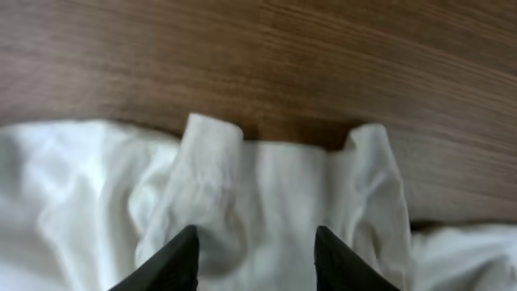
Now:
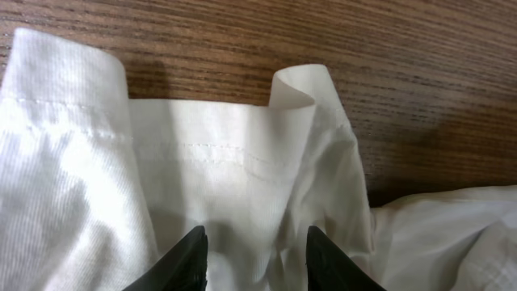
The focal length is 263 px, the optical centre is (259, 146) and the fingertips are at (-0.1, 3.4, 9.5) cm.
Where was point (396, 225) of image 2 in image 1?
[427, 249]
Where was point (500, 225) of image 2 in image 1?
[505, 256]
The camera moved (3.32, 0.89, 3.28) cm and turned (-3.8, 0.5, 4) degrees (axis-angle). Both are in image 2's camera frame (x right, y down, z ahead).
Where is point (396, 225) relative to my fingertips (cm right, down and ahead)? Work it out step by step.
Match in image 1: (427, 249)
Lens distortion: small, but the shift is too small to rely on once the turn is undone
Depth ≈ 11.5 cm
Right of the camera = (x − centre x) × depth ÷ focal length = (396 − 259) × 11.5 ÷ 263 = 6.0 cm
Down from the camera = (y − centre y) × depth ÷ focal length = (225 − 146) × 11.5 ÷ 263 = 3.5 cm
Offset = (right, down, depth) − fingertips = (6.0, 3.5, 11.5) − (-0.1, 3.4, 9.5) = (6.1, 0.1, 2.0) cm
Would closing now pinch that exact spot? no
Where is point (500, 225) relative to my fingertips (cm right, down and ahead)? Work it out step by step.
Match in image 1: (505, 256)
Lens distortion: small
With the camera's turn undone = (505, 256) rotated by (3.8, -0.5, -4) degrees = (501, 219)
Parallax in y = 219 − 225 = -6 px, too small to triangulate
Depth ≈ 12.5 cm
Right of the camera ≈ 11.6 cm
Down from the camera ≈ 3.8 cm
Offset = (right, down, depth) − fingertips = (11.6, 3.8, 12.5) − (-0.1, 3.4, 9.5) = (11.7, 0.4, 3.0) cm
Would closing now pinch that exact spot? no
